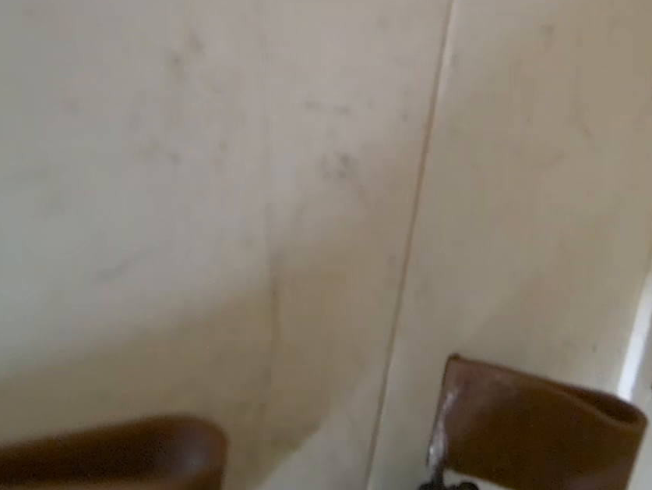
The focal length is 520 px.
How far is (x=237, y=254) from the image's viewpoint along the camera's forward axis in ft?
0.210

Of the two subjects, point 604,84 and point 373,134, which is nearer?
point 373,134

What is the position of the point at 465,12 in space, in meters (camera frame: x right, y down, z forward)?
(0.020, -0.030, 0.070)

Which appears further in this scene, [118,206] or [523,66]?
[523,66]

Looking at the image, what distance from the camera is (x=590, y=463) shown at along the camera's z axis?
8.4cm

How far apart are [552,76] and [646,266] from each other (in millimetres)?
59

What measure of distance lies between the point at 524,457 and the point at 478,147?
0.163ft

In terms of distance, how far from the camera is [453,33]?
70mm

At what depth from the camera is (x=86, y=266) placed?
5.6cm

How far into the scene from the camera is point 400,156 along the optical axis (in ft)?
0.236

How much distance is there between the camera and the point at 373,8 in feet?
0.208

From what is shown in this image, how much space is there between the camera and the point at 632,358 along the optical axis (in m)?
0.119

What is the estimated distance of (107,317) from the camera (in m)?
0.058

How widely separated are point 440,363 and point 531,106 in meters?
0.043

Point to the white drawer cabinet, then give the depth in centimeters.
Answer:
(79, 66), 5.1 centimeters

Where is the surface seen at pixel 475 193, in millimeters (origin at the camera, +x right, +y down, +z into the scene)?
(24, -8, 80)

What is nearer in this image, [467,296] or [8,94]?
[8,94]

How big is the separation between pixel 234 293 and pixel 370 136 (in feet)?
0.081
